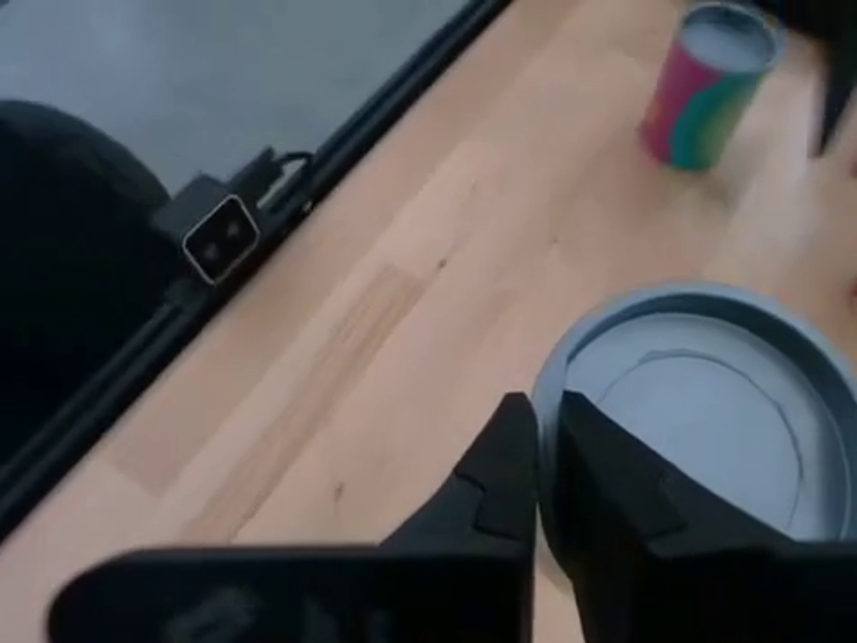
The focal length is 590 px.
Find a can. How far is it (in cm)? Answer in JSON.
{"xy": [724, 54], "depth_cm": 34.5}
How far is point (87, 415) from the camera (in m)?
0.309
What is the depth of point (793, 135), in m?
0.425
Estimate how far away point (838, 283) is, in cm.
37.4
